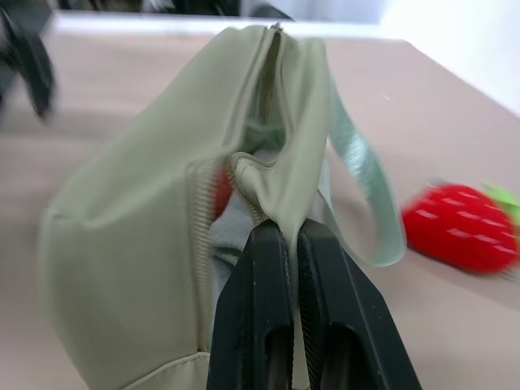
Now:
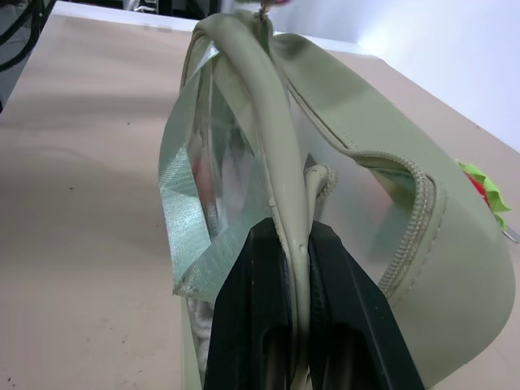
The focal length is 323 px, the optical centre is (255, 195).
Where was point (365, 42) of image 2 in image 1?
[388, 22]
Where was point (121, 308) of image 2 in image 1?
out of view
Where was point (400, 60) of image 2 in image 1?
[430, 41]
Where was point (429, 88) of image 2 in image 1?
[462, 73]
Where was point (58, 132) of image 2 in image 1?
[21, 167]
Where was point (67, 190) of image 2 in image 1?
[15, 240]
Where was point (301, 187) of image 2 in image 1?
moved
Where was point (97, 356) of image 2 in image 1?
out of view
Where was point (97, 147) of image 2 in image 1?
[58, 183]
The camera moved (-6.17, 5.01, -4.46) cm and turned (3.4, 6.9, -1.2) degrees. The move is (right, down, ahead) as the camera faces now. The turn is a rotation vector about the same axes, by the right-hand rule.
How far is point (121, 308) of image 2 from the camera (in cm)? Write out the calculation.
Match in image 1: out of view, so can't triangulate
Depth ~ 20.5 cm
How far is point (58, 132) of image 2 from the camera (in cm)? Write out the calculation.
Match in image 1: (21, 167)
Lens distortion: small
Corrected for the turn = (21, 167) rotated by (-3.4, -6.9, 1.2) degrees = (-43, 179)
Parallax in x = -43 - 58 = -101 px
Pixels from centre = -43 - 255 = -298 px
Depth = (focal length * move right - pixels from centre * move ahead) / parallax = (323 * (-6.17) - (-298) * (-4.46)) / (-101) = (-1992.91 - 1329.08) / (-101) = -3321.99 / (-101) = 32.9 cm
